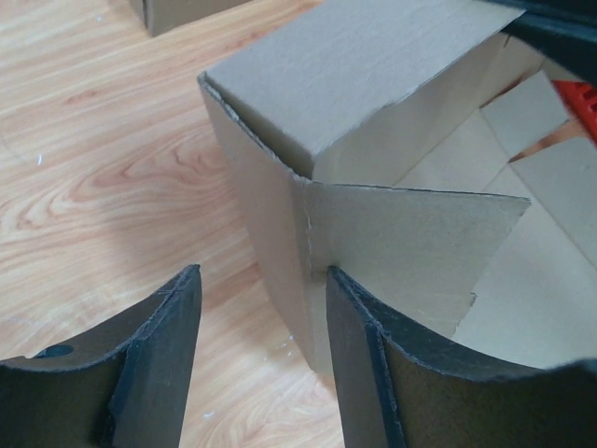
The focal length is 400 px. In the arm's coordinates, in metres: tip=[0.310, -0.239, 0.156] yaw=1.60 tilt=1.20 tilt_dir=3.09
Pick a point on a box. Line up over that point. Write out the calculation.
Box: pixel (381, 109)
Going straight down, the gripper lands at: (220, 310)
Offset right in the picture ≈ 0.026 m
Offset up in the picture ≈ 0.042 m
Picture right, in the arm's axes = (cos(yaw), sin(yaw)) = (cos(1.60), sin(1.60)) = (-0.029, 1.000)
Picture up, in the arm's axes = (-sin(yaw), cos(yaw)) = (-1.000, -0.029)
Move = offset right * picture right + offset up * picture up = 0.026 * (-0.029, 1.000) + 0.042 * (-1.000, -0.029) = (-0.043, 0.025) m
Target = tip + move = (0.310, -0.239) + (-0.043, 0.025) = (0.267, -0.214) m
Distance to move = sqrt((-0.043)^2 + 0.025^2) = 0.050 m
Lined up before the move (within 0.02 m)? 0.050 >= 0.02, so no
